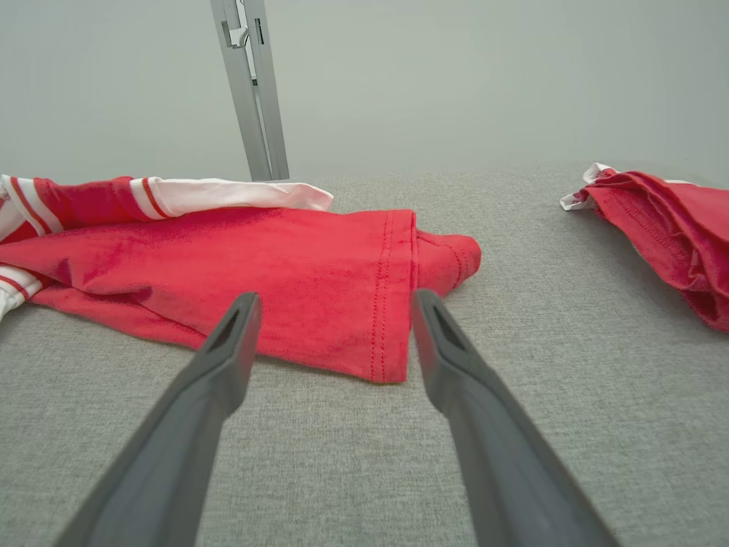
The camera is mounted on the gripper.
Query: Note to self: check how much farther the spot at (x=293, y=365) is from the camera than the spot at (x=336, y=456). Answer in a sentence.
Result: The front-to-back separation from the spot at (x=336, y=456) back to the spot at (x=293, y=365) is 0.033 m.
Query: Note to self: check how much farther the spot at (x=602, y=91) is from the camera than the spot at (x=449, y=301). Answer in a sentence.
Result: The front-to-back separation from the spot at (x=449, y=301) back to the spot at (x=602, y=91) is 0.414 m.
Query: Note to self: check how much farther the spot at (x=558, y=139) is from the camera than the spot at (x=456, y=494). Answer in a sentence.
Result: The front-to-back separation from the spot at (x=456, y=494) back to the spot at (x=558, y=139) is 0.539 m.
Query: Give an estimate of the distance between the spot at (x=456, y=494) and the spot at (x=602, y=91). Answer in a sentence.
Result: From the spot at (x=456, y=494) to the spot at (x=602, y=91) it is 0.720 m.
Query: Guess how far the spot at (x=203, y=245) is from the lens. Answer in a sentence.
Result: The distance between the camera and the spot at (x=203, y=245) comes out to 0.235 m.
